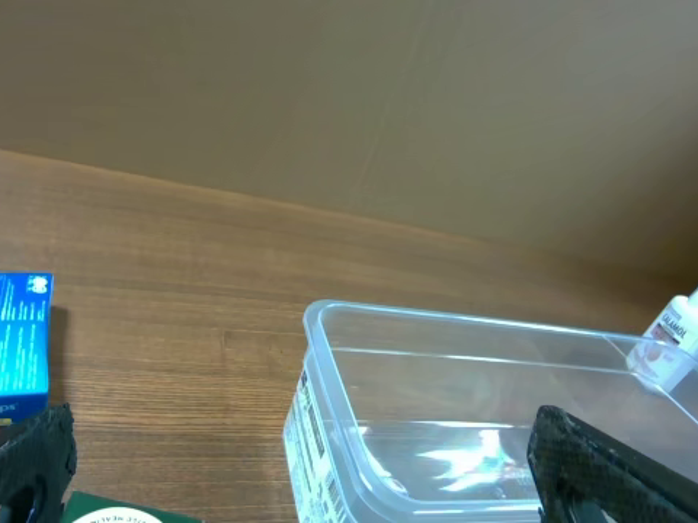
Which one's nearer, the spot at (460, 408) or the spot at (202, 480)? Reply in plain English.

Looking at the spot at (460, 408) and the spot at (202, 480), the camera sits closer to the spot at (202, 480).

From the spot at (455, 406), how far is the spot at (55, 237)? Reply in plain English.

Straight-line distance, the spot at (455, 406) to the spot at (55, 237): 37.5 centimetres.

How far is the spot at (211, 214) beyond the spot at (55, 237) as seen from the camera? Reply in plain English.

The extra depth of the spot at (211, 214) over the spot at (55, 237) is 13.6 centimetres.

need distance the spot at (460, 408) to the spot at (659, 411)
Reply in plain English.

The real-world distance between the spot at (460, 408) and the spot at (659, 411) is approximately 15.5 centimetres.

Work out how far the spot at (455, 406) is from the camera's viewpoint. Reply in plain English.

The distance from the camera to the spot at (455, 406) is 37.1 centimetres.

